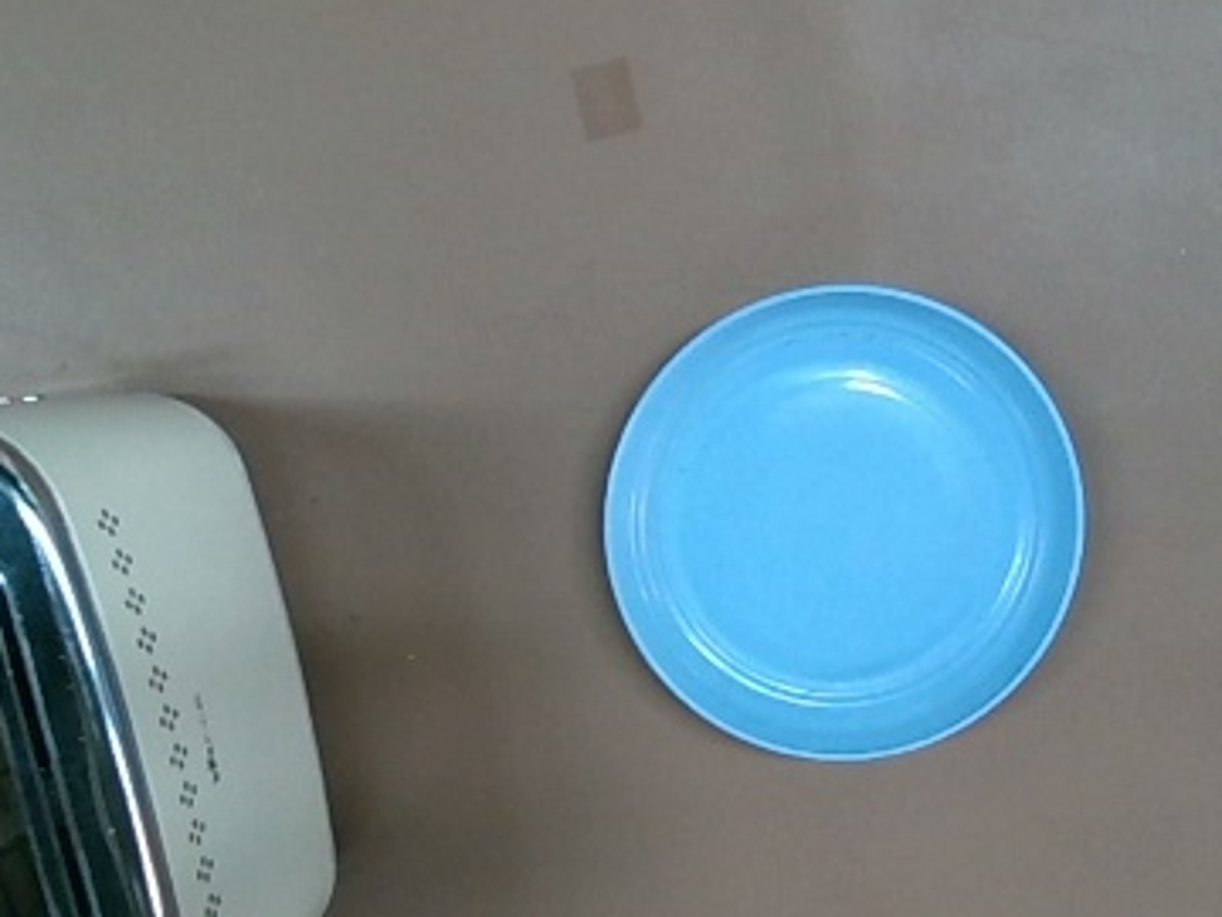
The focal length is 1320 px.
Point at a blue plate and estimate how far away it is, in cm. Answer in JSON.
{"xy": [843, 500], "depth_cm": 55.8}
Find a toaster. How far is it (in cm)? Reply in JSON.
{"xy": [18, 589], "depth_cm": 38.7}
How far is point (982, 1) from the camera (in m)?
0.54
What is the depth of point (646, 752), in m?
0.58
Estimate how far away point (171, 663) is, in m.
0.44
